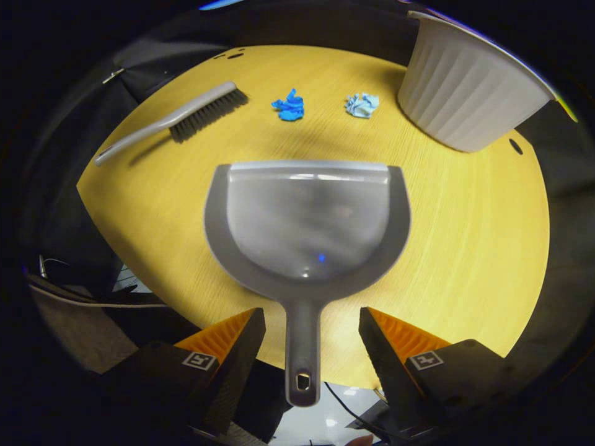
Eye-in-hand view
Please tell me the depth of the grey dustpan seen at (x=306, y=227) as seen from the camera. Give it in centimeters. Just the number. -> 20.8
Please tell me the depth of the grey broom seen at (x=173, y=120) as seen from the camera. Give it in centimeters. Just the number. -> 21.9
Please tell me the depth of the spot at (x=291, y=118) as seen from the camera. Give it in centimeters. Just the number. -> 25.6
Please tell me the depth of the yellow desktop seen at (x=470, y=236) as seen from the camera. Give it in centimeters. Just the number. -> 18.8
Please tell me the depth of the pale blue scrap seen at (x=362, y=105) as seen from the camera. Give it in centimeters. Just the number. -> 23.4
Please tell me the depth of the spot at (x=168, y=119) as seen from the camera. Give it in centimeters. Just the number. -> 21.6
